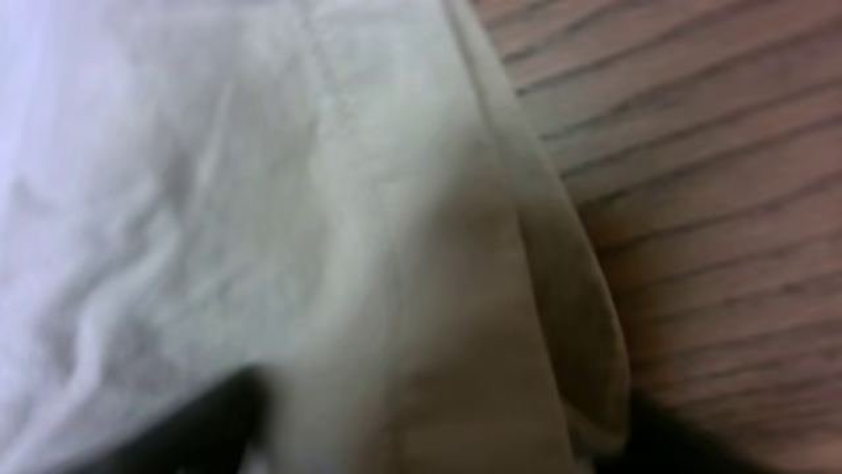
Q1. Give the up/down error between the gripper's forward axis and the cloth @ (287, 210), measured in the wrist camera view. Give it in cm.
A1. Up 3.0cm.

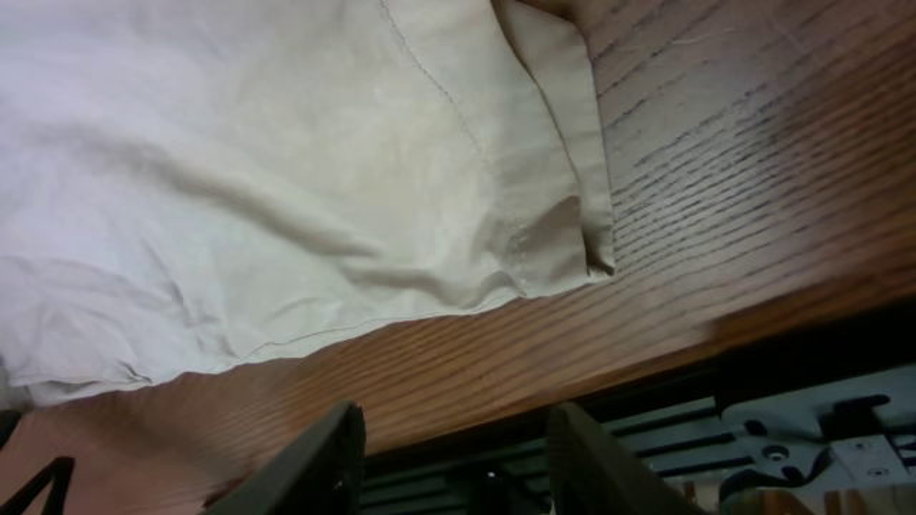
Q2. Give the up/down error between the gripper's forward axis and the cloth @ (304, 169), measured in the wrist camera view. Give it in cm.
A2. Up 2.3cm.

